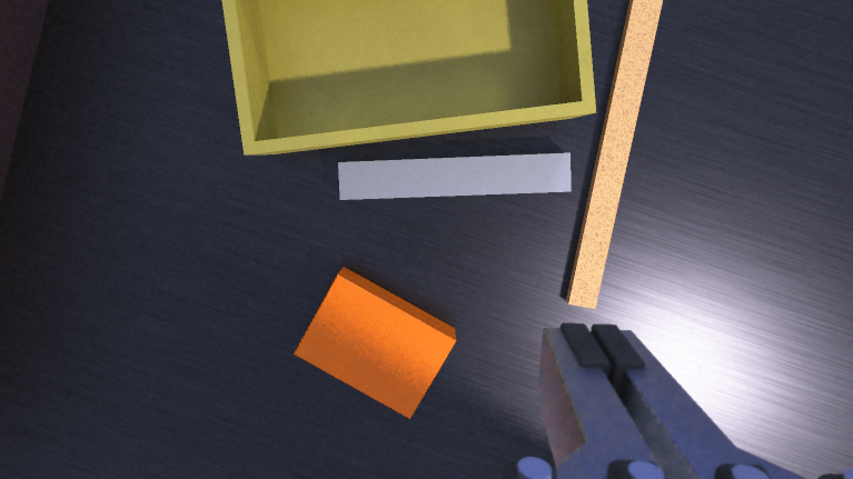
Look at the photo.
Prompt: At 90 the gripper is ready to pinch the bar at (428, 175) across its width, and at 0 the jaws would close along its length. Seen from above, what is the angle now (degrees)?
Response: ~4°

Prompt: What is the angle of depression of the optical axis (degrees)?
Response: ~81°

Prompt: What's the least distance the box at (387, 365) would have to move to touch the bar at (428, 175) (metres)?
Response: ~0.055 metres

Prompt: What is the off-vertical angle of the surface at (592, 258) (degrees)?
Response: ~90°

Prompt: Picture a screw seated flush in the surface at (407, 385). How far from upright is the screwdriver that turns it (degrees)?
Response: ~0°

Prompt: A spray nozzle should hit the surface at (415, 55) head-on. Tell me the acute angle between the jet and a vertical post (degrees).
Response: ~0°

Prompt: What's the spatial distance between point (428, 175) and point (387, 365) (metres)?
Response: ~0.146 metres

